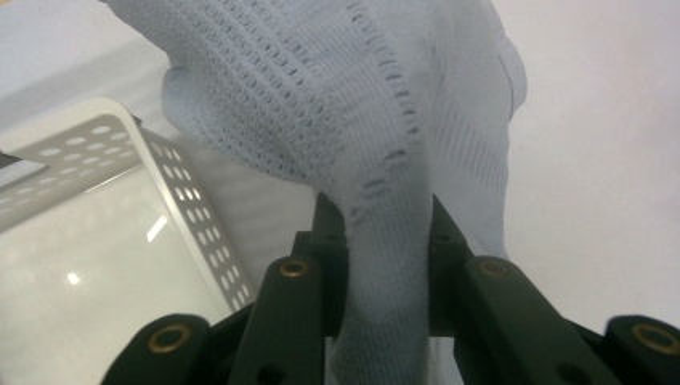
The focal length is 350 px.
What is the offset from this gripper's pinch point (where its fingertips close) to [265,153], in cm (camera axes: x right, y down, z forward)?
(-3.1, -1.9, -1.5)

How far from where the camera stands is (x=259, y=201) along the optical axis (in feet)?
0.868

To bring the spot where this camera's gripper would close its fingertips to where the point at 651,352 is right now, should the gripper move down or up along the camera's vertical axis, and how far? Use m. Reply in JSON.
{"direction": "down", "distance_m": 0.018}

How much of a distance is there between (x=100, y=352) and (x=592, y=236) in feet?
1.298

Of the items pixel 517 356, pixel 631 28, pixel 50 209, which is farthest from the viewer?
pixel 631 28

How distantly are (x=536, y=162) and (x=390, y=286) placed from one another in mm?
250

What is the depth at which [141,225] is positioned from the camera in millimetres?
257

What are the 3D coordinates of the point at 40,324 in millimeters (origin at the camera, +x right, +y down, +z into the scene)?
(-219, 97, 253)

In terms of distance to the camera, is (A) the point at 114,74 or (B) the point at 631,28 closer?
(A) the point at 114,74

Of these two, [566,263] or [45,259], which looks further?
[566,263]

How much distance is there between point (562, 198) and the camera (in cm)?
28.1

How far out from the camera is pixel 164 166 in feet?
0.653

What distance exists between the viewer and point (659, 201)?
28.8 cm

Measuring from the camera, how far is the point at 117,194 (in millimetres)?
255

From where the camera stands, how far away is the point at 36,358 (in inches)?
9.96

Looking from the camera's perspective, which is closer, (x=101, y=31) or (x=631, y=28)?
(x=101, y=31)

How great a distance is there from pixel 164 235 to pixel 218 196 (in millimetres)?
49

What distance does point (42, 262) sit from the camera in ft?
0.830

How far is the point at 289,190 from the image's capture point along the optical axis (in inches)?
10.45

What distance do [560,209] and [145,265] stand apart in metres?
0.327

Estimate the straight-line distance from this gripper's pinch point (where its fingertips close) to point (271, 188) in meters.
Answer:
0.164

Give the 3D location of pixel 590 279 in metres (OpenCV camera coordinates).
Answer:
(0.208, 0.072, 0.286)

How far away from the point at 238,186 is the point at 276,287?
20.8cm

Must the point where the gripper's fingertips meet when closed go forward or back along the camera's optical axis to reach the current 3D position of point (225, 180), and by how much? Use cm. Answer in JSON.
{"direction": "forward", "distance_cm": 14.9}

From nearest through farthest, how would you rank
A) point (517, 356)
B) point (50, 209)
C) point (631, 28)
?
point (517, 356) < point (50, 209) < point (631, 28)

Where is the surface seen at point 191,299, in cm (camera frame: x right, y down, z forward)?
(-11.2, 8.0, 26.1)

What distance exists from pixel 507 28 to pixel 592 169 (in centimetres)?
13.3
